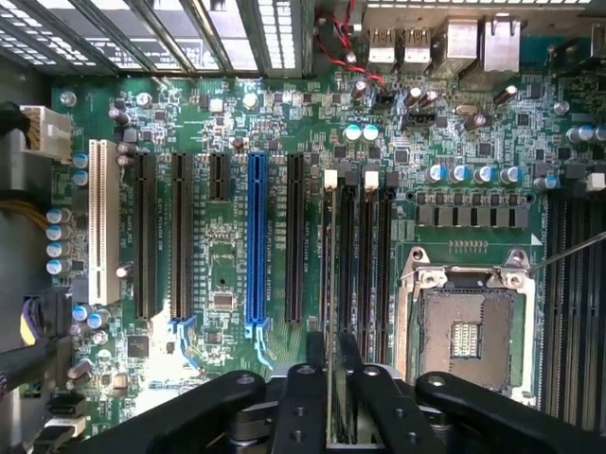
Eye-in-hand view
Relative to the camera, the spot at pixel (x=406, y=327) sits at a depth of 20.6 cm.
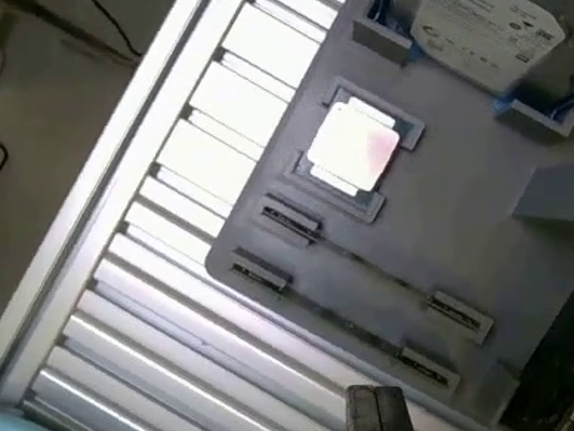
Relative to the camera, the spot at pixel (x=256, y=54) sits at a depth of 35.2 cm.
